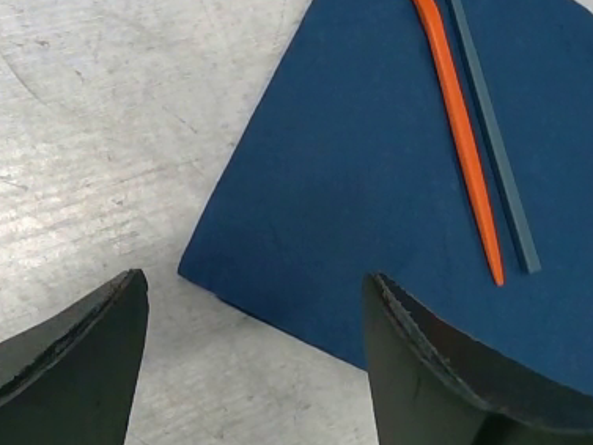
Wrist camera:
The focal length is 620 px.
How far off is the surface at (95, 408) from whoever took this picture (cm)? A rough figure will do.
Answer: 11
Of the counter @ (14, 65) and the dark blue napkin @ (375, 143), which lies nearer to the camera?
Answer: counter
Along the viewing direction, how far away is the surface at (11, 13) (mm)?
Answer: 223
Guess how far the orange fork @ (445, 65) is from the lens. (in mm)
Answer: 266
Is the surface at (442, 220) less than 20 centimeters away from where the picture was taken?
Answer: No
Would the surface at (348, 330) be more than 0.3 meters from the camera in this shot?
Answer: No
